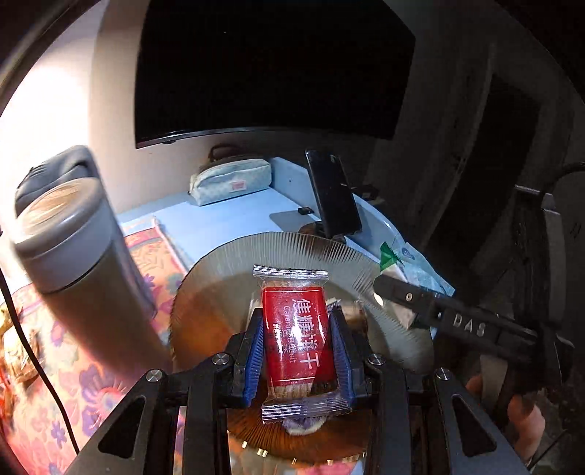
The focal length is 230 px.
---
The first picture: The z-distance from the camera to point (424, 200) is 1757 millimeters.
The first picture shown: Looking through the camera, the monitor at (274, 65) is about 321 millimeters away.
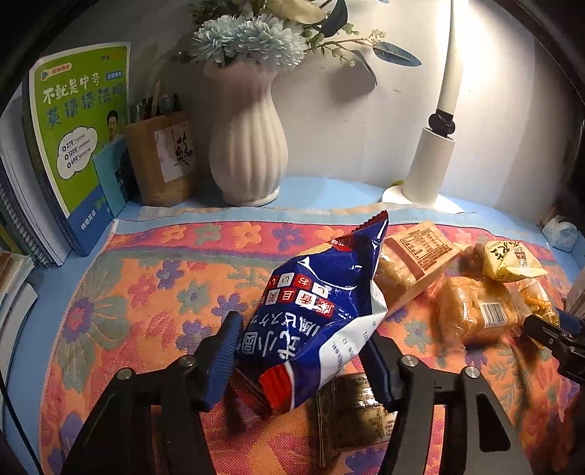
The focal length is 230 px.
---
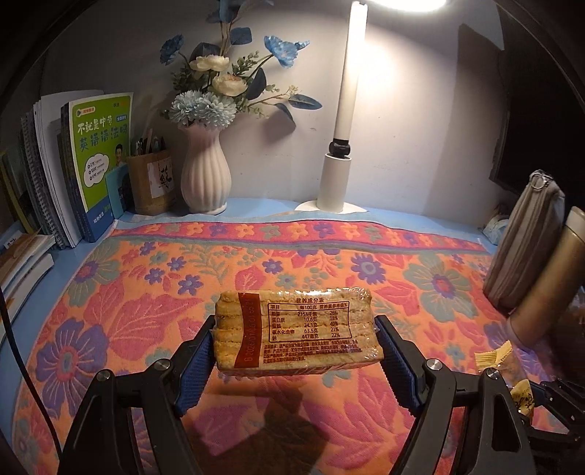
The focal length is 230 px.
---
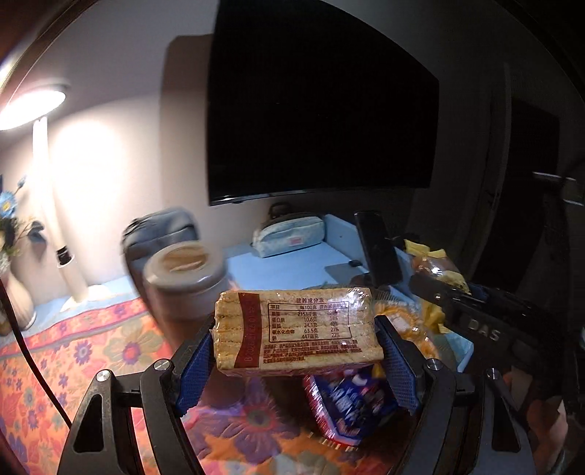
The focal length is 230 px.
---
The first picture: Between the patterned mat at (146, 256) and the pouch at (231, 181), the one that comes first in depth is the patterned mat.
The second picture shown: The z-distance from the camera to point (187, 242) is 189 millimeters.
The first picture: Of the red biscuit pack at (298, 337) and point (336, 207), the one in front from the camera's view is the red biscuit pack at (298, 337).
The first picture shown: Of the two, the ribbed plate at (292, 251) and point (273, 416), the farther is the ribbed plate at (292, 251).
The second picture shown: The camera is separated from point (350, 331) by 80 millimeters.
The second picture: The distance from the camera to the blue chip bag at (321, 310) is 86 millimeters.
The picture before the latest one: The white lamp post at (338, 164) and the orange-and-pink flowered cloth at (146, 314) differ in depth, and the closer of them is the orange-and-pink flowered cloth.
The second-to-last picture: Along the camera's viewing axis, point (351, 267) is 279 millimeters out.
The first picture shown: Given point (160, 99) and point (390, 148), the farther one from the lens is point (390, 148).
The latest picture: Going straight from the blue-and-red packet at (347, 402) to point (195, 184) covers 502 millimeters.
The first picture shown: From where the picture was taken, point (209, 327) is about 215 millimeters away.
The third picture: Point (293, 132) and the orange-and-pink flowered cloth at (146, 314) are 384 millimeters apart.
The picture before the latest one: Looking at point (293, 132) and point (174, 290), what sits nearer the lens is point (174, 290).
